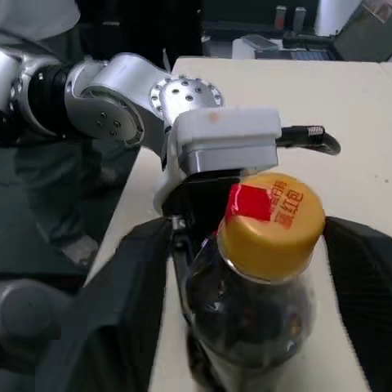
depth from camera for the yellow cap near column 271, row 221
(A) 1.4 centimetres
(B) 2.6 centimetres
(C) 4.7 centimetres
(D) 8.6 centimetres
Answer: (D)
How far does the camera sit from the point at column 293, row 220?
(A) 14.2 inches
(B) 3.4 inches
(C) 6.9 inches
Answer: (B)
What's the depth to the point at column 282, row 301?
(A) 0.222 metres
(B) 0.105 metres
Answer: (B)
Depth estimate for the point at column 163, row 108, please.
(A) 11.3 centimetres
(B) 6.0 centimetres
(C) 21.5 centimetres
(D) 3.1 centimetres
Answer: (C)
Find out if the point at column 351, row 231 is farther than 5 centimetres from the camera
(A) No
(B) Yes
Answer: (B)
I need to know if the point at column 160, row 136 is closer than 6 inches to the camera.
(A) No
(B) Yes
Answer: (A)
